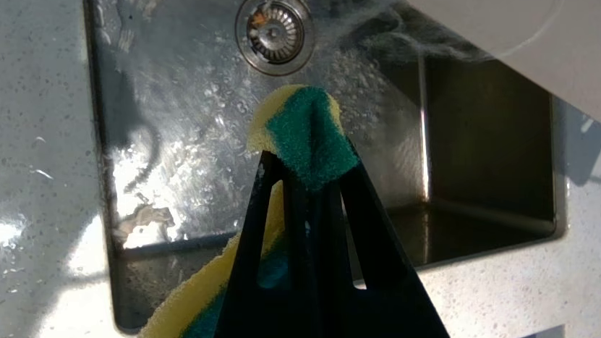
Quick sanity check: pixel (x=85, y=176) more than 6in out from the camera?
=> Yes
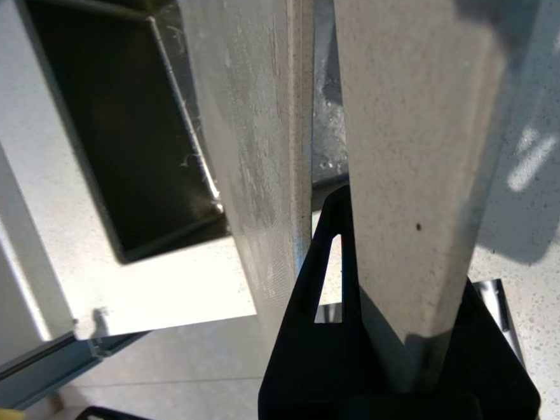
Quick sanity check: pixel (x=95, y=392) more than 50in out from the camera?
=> Yes
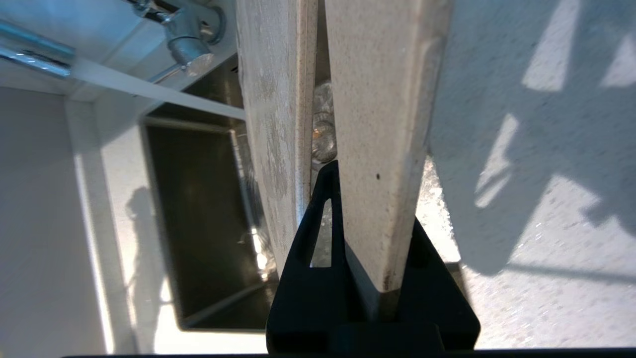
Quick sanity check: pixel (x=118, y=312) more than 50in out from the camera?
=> No
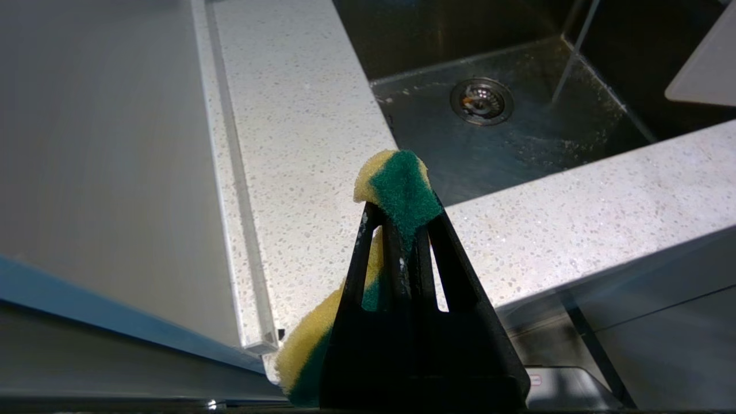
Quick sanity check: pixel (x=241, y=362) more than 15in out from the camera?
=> No
